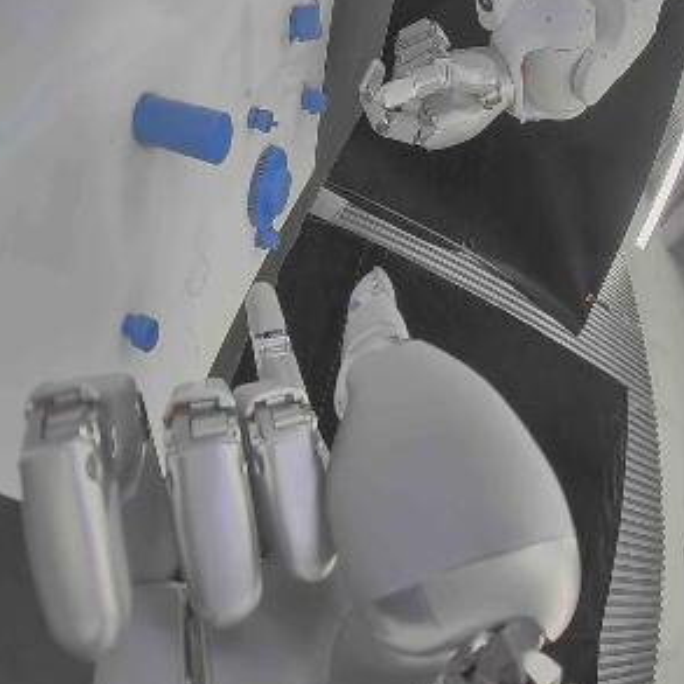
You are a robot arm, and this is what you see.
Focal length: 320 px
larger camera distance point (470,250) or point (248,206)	Point (470,250)
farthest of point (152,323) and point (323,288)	Point (323,288)
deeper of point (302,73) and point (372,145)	Point (372,145)
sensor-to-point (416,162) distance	41.2 inches
